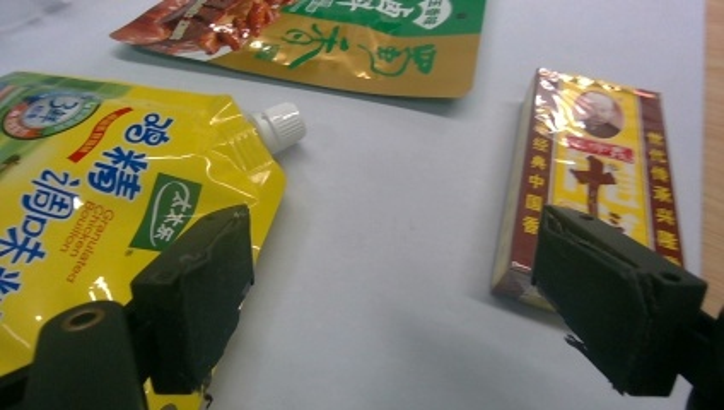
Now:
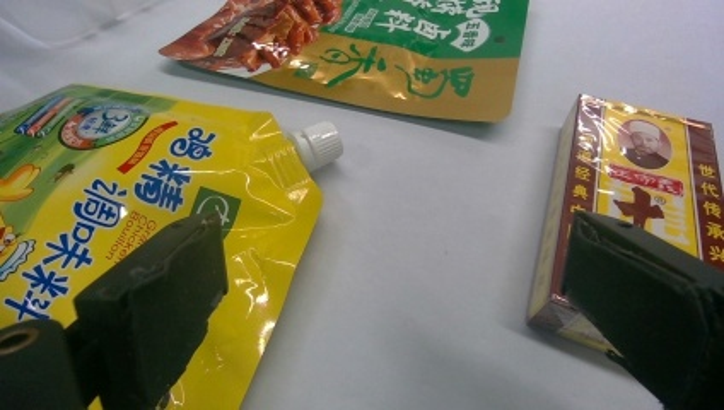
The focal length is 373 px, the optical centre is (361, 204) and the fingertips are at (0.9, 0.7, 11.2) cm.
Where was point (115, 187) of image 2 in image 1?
[66, 177]
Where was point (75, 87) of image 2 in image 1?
[19, 75]
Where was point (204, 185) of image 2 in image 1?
[162, 171]
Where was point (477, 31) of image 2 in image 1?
[439, 8]
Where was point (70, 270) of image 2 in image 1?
[22, 265]
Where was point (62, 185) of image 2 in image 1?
[7, 177]
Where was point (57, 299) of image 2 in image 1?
[8, 296]
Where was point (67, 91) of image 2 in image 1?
[10, 79]
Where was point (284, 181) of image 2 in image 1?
[246, 164]
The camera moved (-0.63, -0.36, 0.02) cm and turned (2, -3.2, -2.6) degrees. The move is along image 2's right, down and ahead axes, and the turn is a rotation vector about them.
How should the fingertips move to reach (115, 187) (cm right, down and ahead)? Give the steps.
In image 1: (66, 177)
Lens distortion: small
With the camera's turn undone = (66, 177) rotated by (-2, 3.2, 2.6) degrees = (100, 179)
Parallax in x = 100 - 115 = -15 px
Pixels from centre = 100 - 361 = -261 px
Depth = (focal length * move right - pixels from centre * move ahead) / parallax = (373 * (-0.63) - (-261) * 0.02) / (-15) = (-234.99 - (-5.22)) / (-15) = -229.77 / (-15) = 15.3 cm
Right of the camera = (x - centre x) * depth / focal length = (115 - 361) * 15.3 / 373 = -10.1 cm
Down from the camera = (y - centre y) * depth / focal length = (187 - 204) * 15.3 / 373 = -0.7 cm
From the fingertips = (right, down, depth) - fingertips = (-10.1, -0.7, 15.3) - (0.9, 0.7, 11.2) = (-11.0, -1.4, 4.1) cm
Between the fingers? no
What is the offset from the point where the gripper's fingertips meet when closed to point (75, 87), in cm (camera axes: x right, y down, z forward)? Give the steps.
In image 1: (19, 75)
Lens distortion: small
With the camera's turn undone = (19, 75) rotated by (-2, 3.2, 2.6) degrees = (65, 81)
Parallax in x = 65 - 75 = -10 px
Pixels from centre = 65 - 361 = -296 px
Depth = (focal length * move right - pixels from centre * move ahead) / parallax = (373 * (-0.63) - (-296) * 0.02) / (-10) = (-234.99 - (-5.92)) / (-10) = -229.07 / (-10) = 22.9 cm
Right of the camera = (x - centre x) * depth / focal length = (75 - 361) * 22.9 / 373 = -17.6 cm
Down from the camera = (y - centre y) * depth / focal length = (87 - 204) * 22.9 / 373 = -7.2 cm
From the fingertips = (right, down, depth) - fingertips = (-17.6, -7.2, 22.9) - (0.9, 0.7, 11.2) = (-18.5, -7.9, 11.7) cm
Between the fingers? no
